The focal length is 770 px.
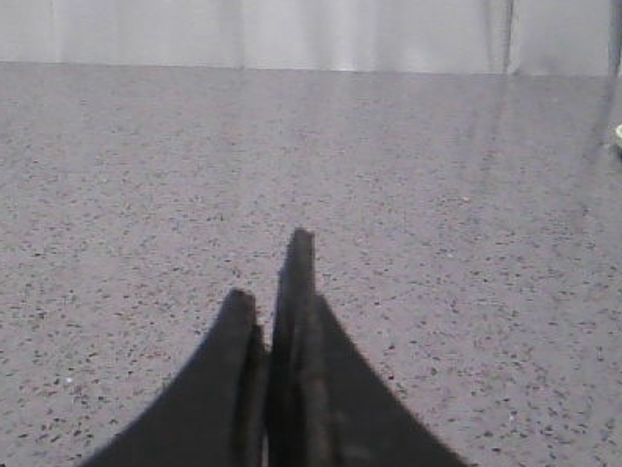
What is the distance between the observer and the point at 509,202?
0.446 meters

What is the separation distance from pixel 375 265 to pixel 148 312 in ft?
0.363

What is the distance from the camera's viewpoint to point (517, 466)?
249mm

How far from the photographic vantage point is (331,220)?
414 millimetres

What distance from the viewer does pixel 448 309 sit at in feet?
1.094

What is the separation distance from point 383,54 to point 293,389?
67.9cm

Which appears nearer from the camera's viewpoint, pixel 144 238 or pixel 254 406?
pixel 254 406

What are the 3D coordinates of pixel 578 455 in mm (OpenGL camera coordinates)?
(85, -70, -255)

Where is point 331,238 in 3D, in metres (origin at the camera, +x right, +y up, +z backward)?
(0.010, -0.003, -0.394)

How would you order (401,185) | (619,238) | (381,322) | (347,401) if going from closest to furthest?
(347,401), (381,322), (619,238), (401,185)

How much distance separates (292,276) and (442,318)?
21.8 centimetres

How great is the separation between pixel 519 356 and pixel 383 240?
0.109 metres

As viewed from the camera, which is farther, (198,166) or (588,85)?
(588,85)

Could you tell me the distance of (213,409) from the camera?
81 millimetres

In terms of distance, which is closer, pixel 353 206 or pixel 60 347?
pixel 60 347

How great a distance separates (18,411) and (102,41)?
0.536 metres

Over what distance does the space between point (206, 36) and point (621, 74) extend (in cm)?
40.7

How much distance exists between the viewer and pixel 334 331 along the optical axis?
0.101 m

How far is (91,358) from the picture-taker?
29.0cm

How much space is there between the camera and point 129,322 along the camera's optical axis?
313 mm

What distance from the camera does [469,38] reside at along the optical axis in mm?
737

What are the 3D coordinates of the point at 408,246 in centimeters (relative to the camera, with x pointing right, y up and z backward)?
(4.8, -0.6, -38.8)

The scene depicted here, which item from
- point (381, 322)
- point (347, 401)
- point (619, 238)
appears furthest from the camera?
point (619, 238)
